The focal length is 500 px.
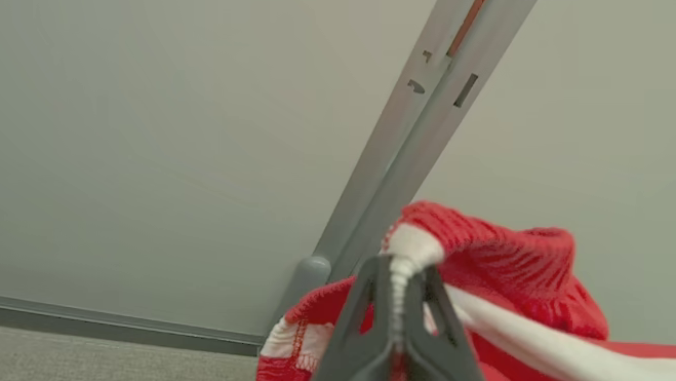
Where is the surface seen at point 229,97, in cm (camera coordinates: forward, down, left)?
(46.4, -8.3, 9.4)

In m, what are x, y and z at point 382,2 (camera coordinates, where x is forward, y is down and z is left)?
(0.429, -0.155, -0.038)

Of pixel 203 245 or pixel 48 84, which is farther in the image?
pixel 203 245

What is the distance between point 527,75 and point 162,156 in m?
0.35

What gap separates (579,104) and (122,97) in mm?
429

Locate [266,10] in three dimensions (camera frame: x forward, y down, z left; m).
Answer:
(0.426, -0.145, 0.056)

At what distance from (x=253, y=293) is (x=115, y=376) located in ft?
1.14

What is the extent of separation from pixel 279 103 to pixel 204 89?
6.5 centimetres

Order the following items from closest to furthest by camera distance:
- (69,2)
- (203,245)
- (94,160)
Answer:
(69,2) < (94,160) < (203,245)

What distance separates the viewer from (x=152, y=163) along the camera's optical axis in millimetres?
497

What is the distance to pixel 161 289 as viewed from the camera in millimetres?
588

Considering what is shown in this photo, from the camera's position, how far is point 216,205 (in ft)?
1.74

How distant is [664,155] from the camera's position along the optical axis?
1.745 ft

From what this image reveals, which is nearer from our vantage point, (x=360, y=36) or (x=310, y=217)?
(x=360, y=36)

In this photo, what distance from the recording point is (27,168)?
1.607 feet

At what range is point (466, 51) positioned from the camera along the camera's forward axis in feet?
1.50

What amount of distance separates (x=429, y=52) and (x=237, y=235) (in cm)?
27.5

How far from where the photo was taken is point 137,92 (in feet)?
1.50

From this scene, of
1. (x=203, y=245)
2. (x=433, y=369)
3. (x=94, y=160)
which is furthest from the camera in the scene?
(x=203, y=245)

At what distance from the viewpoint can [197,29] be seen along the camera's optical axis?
43.1 centimetres

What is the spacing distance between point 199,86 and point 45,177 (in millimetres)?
178

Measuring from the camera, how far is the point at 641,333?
71.2 cm

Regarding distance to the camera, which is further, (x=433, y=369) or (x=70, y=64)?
(x=70, y=64)
